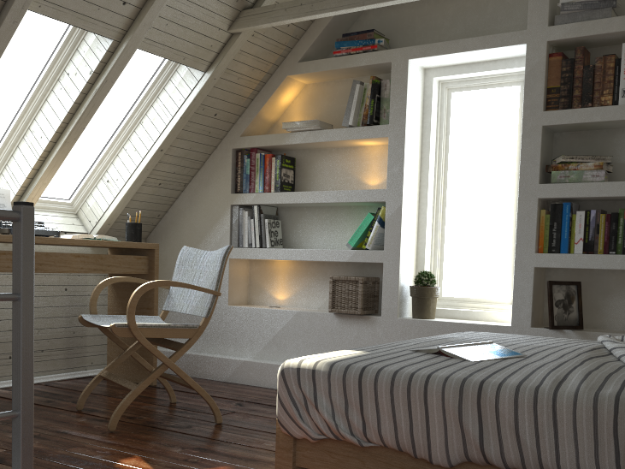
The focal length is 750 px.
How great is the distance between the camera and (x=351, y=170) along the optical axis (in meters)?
4.35

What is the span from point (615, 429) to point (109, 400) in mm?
2740

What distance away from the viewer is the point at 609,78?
3.48 meters

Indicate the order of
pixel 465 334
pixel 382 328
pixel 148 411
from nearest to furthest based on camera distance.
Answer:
1. pixel 465 334
2. pixel 148 411
3. pixel 382 328

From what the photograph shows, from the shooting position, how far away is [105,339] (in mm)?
4596

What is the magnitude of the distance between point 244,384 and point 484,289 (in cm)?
148

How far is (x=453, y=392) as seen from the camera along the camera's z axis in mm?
1784

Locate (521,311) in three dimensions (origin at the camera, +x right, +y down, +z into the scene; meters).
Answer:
(1.00, 0.37, 3.58)

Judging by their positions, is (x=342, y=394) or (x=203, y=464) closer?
(x=342, y=394)

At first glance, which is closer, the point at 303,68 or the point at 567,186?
the point at 567,186

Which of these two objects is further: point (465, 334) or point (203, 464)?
point (465, 334)

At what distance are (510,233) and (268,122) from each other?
1.59 m

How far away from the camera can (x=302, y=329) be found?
4.24 metres

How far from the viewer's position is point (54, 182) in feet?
14.4

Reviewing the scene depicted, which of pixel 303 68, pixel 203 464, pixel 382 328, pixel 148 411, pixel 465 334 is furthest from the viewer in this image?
pixel 303 68

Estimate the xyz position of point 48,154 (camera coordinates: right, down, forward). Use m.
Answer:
(-1.32, -0.40, 3.80)

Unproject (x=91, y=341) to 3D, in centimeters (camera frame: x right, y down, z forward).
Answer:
(-134, 65, 451)

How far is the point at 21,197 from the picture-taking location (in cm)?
391

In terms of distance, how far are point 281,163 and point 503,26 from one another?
1378 millimetres

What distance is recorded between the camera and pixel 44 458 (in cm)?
257

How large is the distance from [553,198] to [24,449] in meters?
2.72

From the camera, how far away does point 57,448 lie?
272 cm

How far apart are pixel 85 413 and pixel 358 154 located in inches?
81.2
